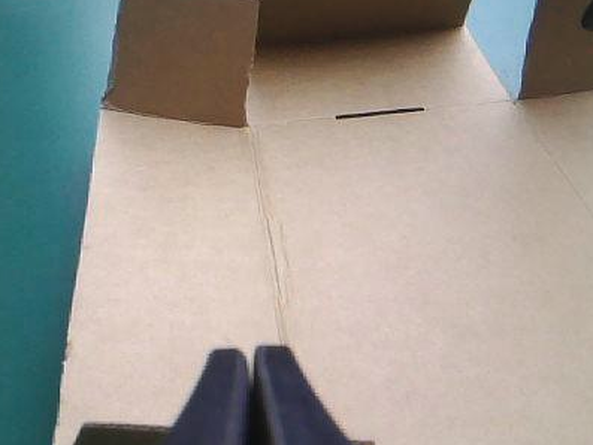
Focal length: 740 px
the box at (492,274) horizontal offset from tool tip (centimeters)	12.5 to the right
